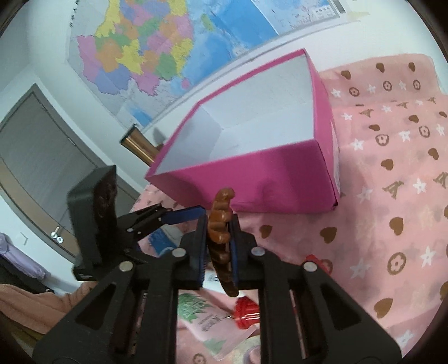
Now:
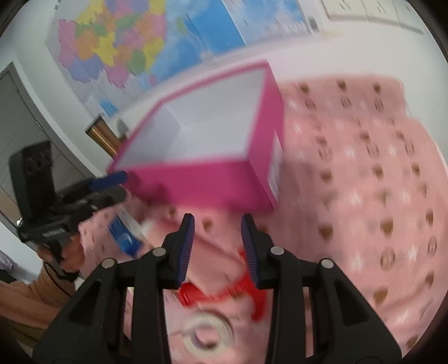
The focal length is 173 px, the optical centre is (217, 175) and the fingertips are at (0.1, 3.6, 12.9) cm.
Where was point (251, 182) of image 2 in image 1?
[318, 171]
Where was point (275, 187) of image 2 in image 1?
[338, 180]
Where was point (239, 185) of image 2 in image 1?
[301, 177]
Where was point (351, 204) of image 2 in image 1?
[416, 191]
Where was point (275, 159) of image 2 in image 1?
[334, 148]
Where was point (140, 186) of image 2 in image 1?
[184, 191]
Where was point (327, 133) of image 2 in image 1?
[378, 119]
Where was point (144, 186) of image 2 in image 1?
[188, 190]
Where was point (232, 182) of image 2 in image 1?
[296, 173]
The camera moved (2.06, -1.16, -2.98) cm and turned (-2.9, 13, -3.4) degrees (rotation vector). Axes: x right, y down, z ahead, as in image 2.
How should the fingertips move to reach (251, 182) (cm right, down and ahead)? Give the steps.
Match in image 1: (318, 171)
Lens distortion: too large to triangulate
Depth ≈ 15.9 cm
Right of the camera = (x - centre x) · depth / focal length = (251 - 217) · 15.9 / 173 = 3.1 cm
Down from the camera = (y - centre y) · depth / focal length = (182 - 175) · 15.9 / 173 = 0.6 cm
From the fingertips = (right, down, depth) - fingertips = (3.1, 0.6, 15.9) - (0.1, 3.6, 12.9) = (3.0, -3.0, 3.0) cm
Between the fingers? no
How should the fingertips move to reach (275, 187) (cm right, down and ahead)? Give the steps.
Match in image 1: (338, 180)
Lens distortion: too large to triangulate
Depth ≈ 20.4 cm
Right of the camera ≈ 7.2 cm
Down from the camera ≈ 1.4 cm
From the fingertips = (right, down, depth) - fingertips = (7.2, 1.4, 20.4) - (0.1, 3.6, 12.9) = (7.1, -2.2, 7.5) cm
Between the fingers? no
